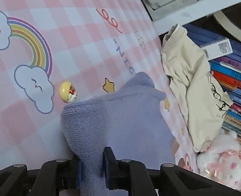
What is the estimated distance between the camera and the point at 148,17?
1.654 ft

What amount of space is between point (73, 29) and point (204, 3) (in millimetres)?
395

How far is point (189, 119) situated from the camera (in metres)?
0.49

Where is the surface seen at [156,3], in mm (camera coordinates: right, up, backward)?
(121, 293, -549)

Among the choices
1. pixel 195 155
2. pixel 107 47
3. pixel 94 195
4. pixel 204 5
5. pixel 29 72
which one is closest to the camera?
pixel 94 195

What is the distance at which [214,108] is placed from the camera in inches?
20.73

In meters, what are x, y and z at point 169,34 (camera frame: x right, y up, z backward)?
(0.130, 0.165, -0.482)

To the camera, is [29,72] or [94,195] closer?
[94,195]

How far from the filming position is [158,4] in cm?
55.1

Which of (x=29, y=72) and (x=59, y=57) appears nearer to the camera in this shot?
(x=29, y=72)

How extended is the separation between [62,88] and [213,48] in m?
0.46

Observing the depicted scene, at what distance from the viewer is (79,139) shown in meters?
0.13

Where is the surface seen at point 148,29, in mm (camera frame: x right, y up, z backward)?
(73, 168, -458)

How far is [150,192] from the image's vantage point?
0.07 m

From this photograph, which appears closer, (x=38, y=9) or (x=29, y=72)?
(x=29, y=72)

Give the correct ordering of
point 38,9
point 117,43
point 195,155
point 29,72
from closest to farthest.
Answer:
point 29,72
point 38,9
point 117,43
point 195,155

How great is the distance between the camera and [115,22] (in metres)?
0.31

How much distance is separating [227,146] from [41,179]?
554 mm

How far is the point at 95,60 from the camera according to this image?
22.7 cm

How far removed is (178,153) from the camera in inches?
15.57

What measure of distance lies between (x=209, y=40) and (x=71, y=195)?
1.822 ft

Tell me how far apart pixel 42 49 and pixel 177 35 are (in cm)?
38.1

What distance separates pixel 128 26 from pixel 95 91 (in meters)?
0.20
